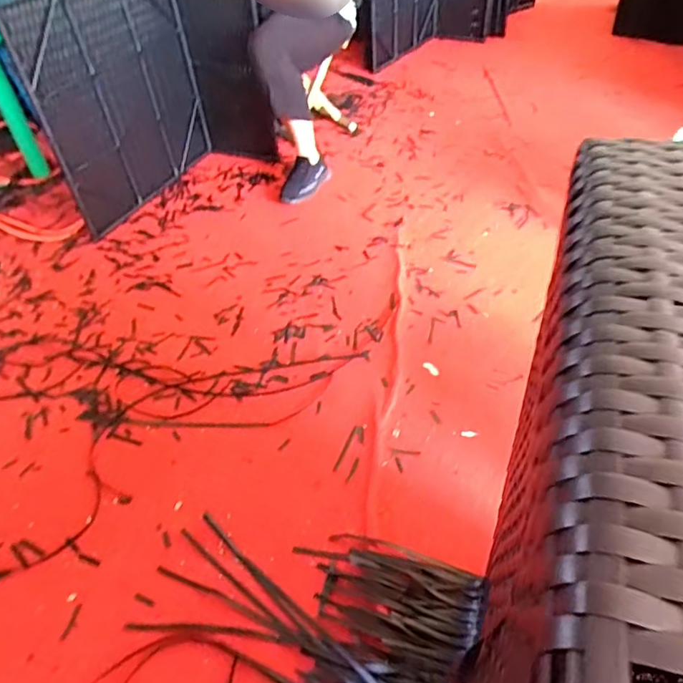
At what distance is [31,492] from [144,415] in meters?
0.231

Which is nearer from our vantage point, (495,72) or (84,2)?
(84,2)

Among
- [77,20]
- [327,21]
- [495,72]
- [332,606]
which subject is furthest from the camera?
[495,72]

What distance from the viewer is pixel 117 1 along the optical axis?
1.425 metres

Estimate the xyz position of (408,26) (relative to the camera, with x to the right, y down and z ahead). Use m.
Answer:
(0.313, -1.476, 2.521)

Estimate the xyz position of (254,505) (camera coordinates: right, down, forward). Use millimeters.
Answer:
(-148, 279, 934)

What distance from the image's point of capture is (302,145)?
5.396 feet

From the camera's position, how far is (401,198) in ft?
5.324

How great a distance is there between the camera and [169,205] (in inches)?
66.94

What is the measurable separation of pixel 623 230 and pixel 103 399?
1.085m

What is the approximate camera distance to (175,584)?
2.813ft

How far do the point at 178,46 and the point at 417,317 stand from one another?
3.879 ft

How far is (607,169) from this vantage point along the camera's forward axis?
31.1 centimetres

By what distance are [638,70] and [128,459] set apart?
2361 mm

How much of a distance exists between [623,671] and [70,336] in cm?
133.6

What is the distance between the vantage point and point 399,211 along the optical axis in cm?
157.5

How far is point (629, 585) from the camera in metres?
0.150

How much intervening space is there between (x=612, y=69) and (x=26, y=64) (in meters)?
2.127

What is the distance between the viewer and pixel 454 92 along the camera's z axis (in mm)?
2197

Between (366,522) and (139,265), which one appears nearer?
(366,522)

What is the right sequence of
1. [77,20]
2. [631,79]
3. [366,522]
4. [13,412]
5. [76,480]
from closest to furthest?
[366,522] < [76,480] < [13,412] < [77,20] < [631,79]

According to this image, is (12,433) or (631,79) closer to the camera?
(12,433)

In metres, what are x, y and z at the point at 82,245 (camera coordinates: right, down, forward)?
(-0.722, -0.267, 1.521)
